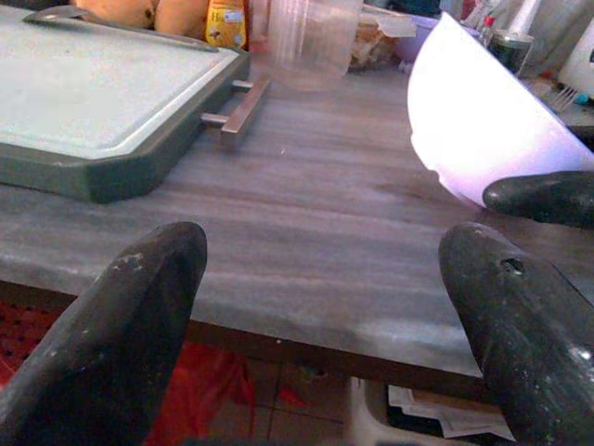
1. Is the distance from the camera to the spot at pixel (502, 344) smaller than the distance from the camera to the spot at pixel (174, 121)?
Yes.
2. I need to know if the spot at pixel (519, 203) is closer than 3 inches to the camera.
No.
3. Which is closest to the camera between the spot at pixel (350, 199) and the spot at pixel (183, 393)?
The spot at pixel (350, 199).
4. Work out how far the spot at pixel (329, 268) is from the camera's viewpoint. Give it in inches.
6.8 inches.
5. How far is the spot at pixel (262, 234) from where the picture was taken (inches)?
7.3 inches.
